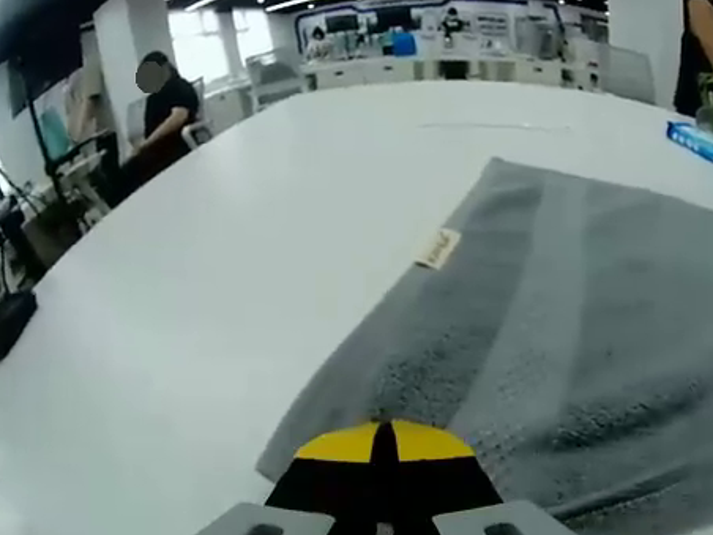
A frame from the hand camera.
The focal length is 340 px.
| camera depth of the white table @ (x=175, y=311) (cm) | 21.0 |
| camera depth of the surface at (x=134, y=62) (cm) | 230.3 |
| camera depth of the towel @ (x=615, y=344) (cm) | 11.9 |
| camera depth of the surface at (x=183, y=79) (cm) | 155.4 |
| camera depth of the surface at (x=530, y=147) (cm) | 36.0 |
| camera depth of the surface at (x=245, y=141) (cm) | 59.5 |
